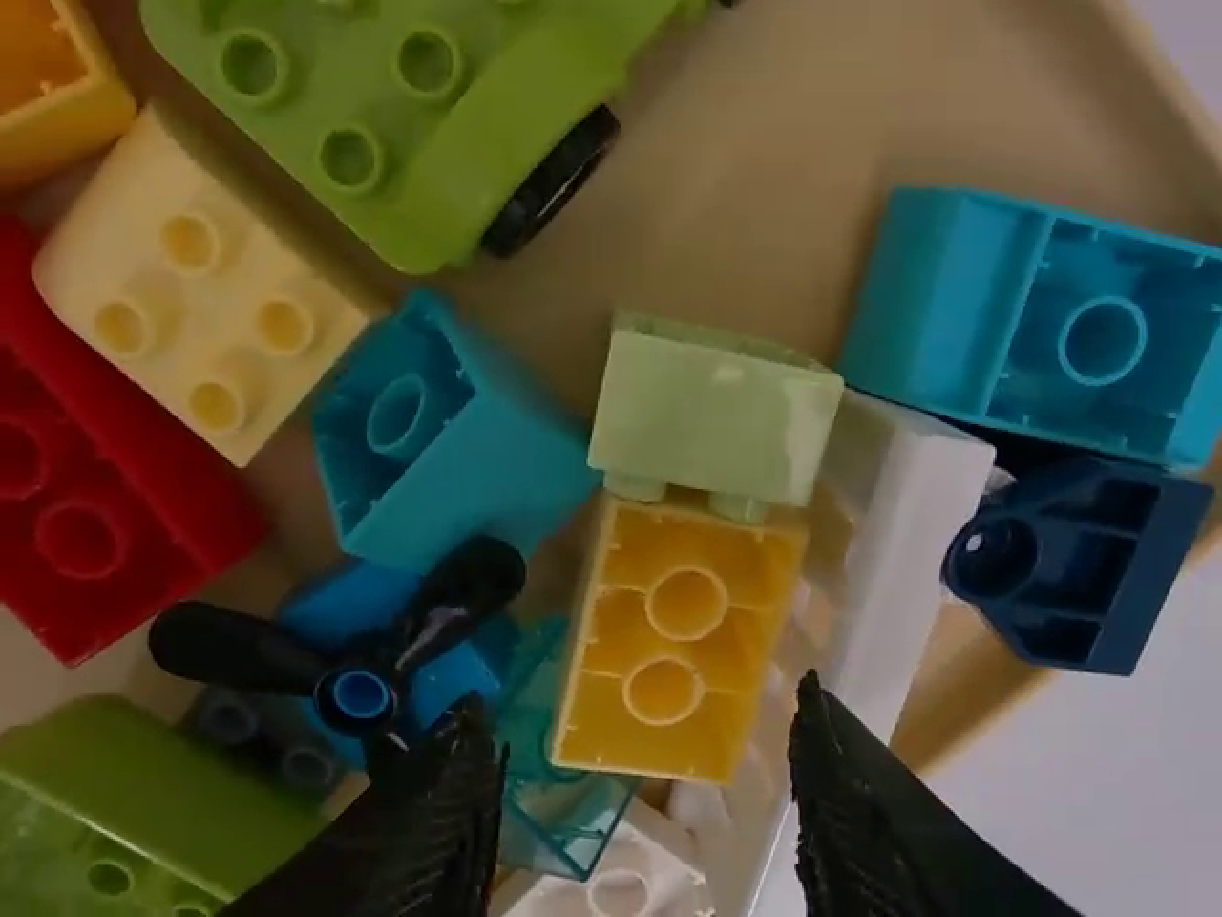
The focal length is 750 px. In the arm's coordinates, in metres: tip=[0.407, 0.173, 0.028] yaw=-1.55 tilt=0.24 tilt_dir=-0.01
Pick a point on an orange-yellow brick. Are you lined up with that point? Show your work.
Orange-yellow brick: pixel (663, 700)
Going straight down, the gripper lands at: (630, 667)
Gap right in the image ≈ 0.005 m
Gap up in the image ≈ -0.006 m
Image right, in the arm's axes = (cos(yaw), sin(yaw)) = (cos(-1.55), sin(-1.55)) = (0.021, -1.000)
Image up, in the arm's axes = (-sin(yaw), cos(yaw)) = (1.000, 0.021)
Move = gap right × image right + gap up × image up = 0.005 × (0.021, -1.000) + (-0.006) × (1.000, 0.021) = (-0.006, -0.005) m
New position = tip + move = (0.407, 0.173) + (-0.006, -0.005) = (0.401, 0.168) m
Length of the move = √((-0.006)² + (-0.005)²) = 0.008 m
Lined up (within 0.02 m)? 0.008 < 0.02, so yes
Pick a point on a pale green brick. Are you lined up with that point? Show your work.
Pale green brick: pixel (716, 411)
Going straight down, the gripper lands at: (630, 667)
Gap right in the image ≈ 0.012 m
Gap up in the image ≈ 0.040 m
Image right, in the arm's axes = (cos(yaw), sin(yaw)) = (cos(-1.55), sin(-1.55)) = (0.021, -1.000)
Image up, in the arm's axes = (-sin(yaw), cos(yaw)) = (1.000, 0.021)
Move = gap right × image right + gap up × image up = 0.012 × (0.021, -1.000) + 0.040 × (1.000, 0.021) = (0.040, -0.011) m
New position = tip + move = (0.407, 0.173) + (0.040, -0.011) = (0.447, 0.162) m
Length of the move = √(0.040² + (-0.011)²) = 0.041 m
Lined up (within 0.02 m)? 0.041 ≥ 0.02, so no
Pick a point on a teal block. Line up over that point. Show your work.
Teal block: pixel (440, 430)
Going straight down, the gripper lands at: (630, 667)
Gap right in the image ≈ -0.027 m
Gap up in the image ≈ 0.036 m
Image right, in the arm's axes = (cos(yaw), sin(yaw)) = (cos(-1.55), sin(-1.55)) = (0.021, -1.000)
Image up, in the arm's axes = (-sin(yaw), cos(yaw)) = (1.000, 0.021)
Move = gap right × image right + gap up × image up = -0.027 × (0.021, -1.000) + 0.036 × (1.000, 0.021) = (0.035, 0.028) m
New position = tip + move = (0.407, 0.173) + (0.035, 0.028) = (0.442, 0.201) m
Length of the move = √(0.035² + 0.028²) = 0.045 m
Lined up already (within 0.02 m)? 0.045 ≥ 0.02, so no
